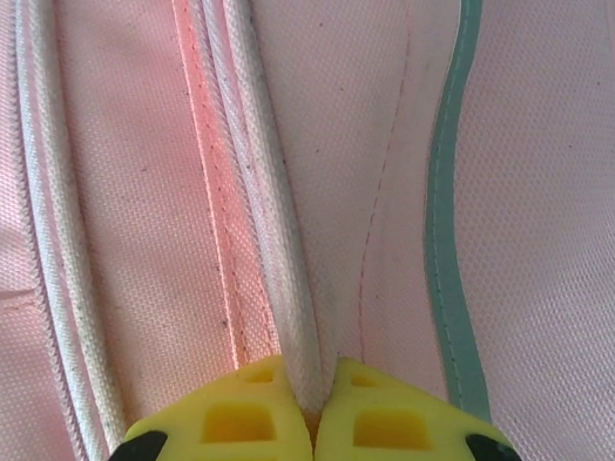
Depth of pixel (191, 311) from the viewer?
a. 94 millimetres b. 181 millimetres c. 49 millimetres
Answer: a
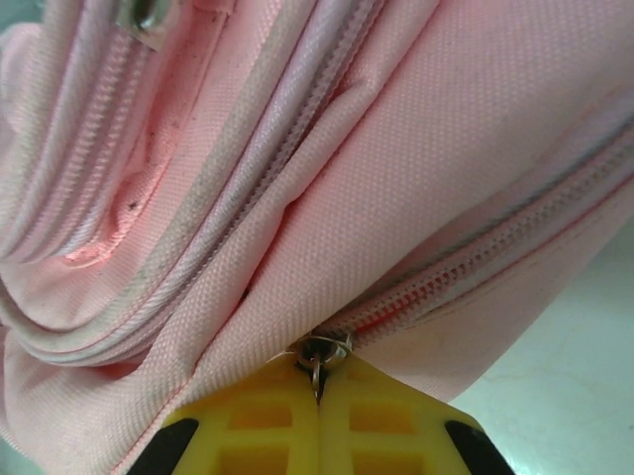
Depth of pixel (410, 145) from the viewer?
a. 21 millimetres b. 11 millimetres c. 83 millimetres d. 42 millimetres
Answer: c
